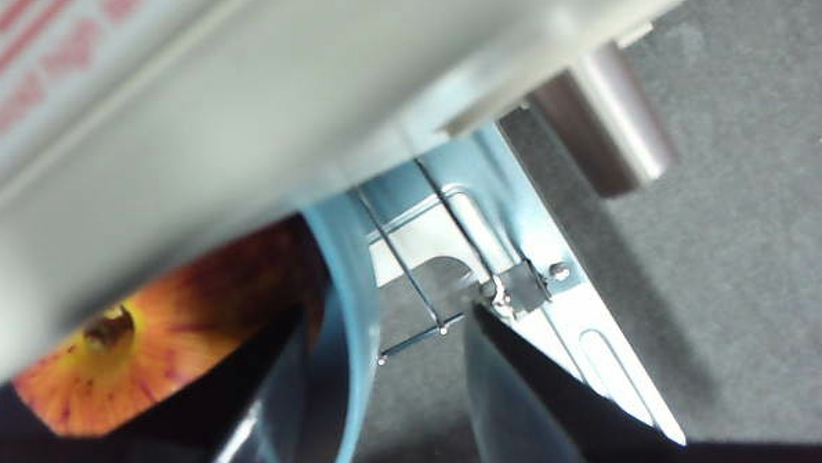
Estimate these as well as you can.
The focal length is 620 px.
Prompt: How far do the fingertips need to slide left or right to match up with the apple located at (145, 346)? Tell me briefly.
Response: About 5 centimetres to the left, I think.

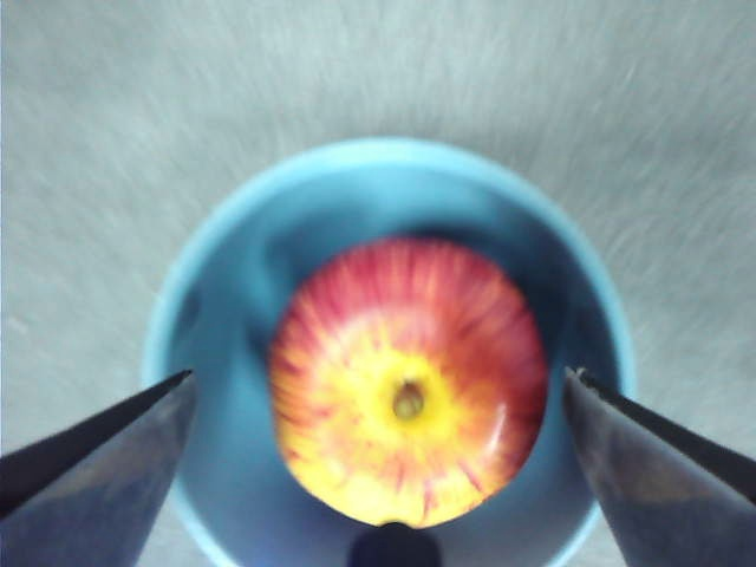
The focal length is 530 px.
Prompt: How far do the fingertips need to slide left or right to match up with the blue bowl located at (225, 248)? Tell me briefly.
Response: About 4 centimetres to the left, I think.

